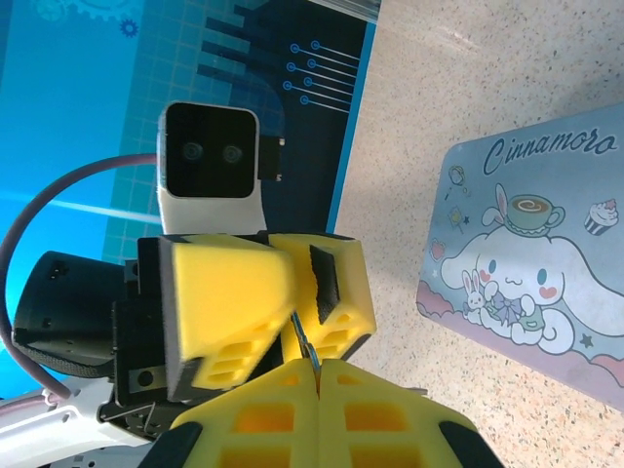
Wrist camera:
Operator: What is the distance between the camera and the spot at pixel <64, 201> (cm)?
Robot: The camera is separated from the spot at pixel <64, 201> by 66.3 cm.
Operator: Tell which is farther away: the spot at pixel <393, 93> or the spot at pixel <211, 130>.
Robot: Of the spot at pixel <393, 93> and the spot at pixel <211, 130>, the one sitting further away is the spot at pixel <393, 93>.
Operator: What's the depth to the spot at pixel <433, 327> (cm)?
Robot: From the viewpoint of this photo, the spot at pixel <433, 327> is 38.7 cm away.
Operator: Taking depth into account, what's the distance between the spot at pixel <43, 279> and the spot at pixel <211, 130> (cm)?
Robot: The 3D distance between the spot at pixel <43, 279> and the spot at pixel <211, 130> comes to 12.3 cm.
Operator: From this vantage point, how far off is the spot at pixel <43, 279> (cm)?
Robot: The camera sees the spot at pixel <43, 279> at a depth of 20.0 cm.
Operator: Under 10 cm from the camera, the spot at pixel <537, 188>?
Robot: no
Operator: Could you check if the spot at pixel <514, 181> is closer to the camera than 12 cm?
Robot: no
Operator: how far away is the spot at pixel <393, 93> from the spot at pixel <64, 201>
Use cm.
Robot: The distance of the spot at pixel <64, 201> from the spot at pixel <393, 93> is about 58.5 cm.
